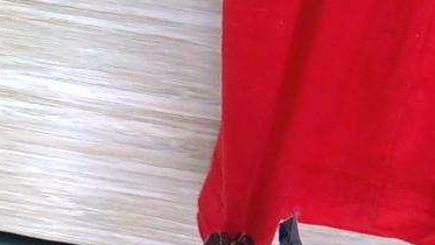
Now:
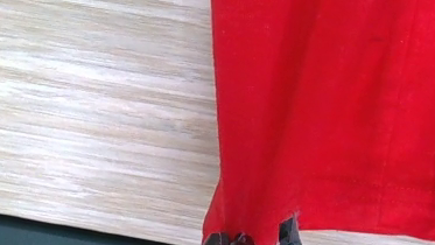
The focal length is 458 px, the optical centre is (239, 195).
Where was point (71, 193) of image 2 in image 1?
[67, 210]
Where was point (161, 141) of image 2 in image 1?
[156, 160]
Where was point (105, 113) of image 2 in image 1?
[99, 132]
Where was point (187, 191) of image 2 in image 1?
[183, 210]
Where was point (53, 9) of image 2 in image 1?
[42, 26]
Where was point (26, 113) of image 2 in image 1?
[19, 131]
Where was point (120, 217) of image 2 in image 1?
[117, 235]
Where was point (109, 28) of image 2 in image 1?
[100, 45]
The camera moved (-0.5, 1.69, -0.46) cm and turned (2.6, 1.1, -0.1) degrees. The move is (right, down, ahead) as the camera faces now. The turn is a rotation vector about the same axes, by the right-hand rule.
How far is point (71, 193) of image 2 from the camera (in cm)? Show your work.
Match in image 1: (67, 210)
Lens distortion: small
With the camera's turn undone = (67, 210) rotated by (-2.6, -1.1, 0.1) degrees = (56, 231)
Disparity in y = 231 − 193 = 38 px
Pixels from centre = 231 − 195 = 36 px
Depth = (focal length × move down − pixels from centre × move ahead) ÷ disparity = (458 × 1.69 − 36 × (-0.46)) ÷ 38 = (774.02 − (-16.56)) ÷ 38 = 790.58 ÷ 38 = 20.8 cm
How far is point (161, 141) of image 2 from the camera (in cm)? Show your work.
Match in image 1: (156, 160)
Lens distortion: small
With the camera's turn undone = (156, 160) rotated by (-2.6, -1.1, 0.1) degrees = (147, 181)
Disparity in y = 181 − 141 = 40 px
Pixels from centre = 181 − 195 = -14 px
Depth = (focal length × move down − pixels from centre × move ahead) ÷ disparity = (458 × 1.69 − (-14) × (-0.46)) ÷ 40 = (774.02 − 6.44) ÷ 40 = 767.58 ÷ 40 = 19.2 cm
